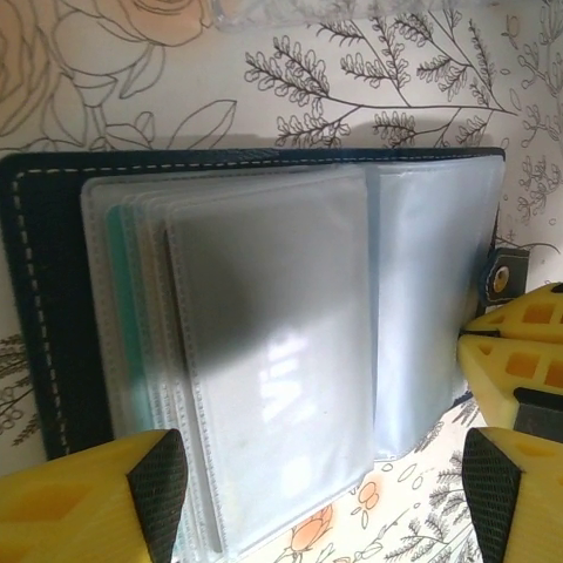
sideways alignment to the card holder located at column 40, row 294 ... left by 55 mm
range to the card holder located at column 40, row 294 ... 87 mm
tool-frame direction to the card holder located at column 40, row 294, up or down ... up
